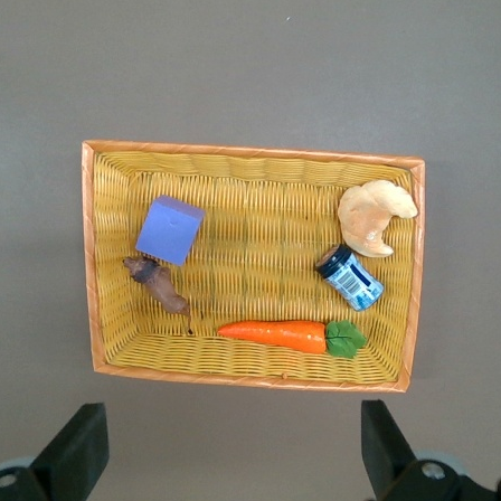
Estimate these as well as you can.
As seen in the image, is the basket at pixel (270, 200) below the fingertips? No.
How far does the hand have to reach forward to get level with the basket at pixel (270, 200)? The basket at pixel (270, 200) is 40.3 centimeters ahead.
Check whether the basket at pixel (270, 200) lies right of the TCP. yes
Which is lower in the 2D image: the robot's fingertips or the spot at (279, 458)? The spot at (279, 458) is lower in the 2D image.
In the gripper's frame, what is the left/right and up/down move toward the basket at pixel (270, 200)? Go 2.2 centimeters to the right and 7.7 centimeters up.
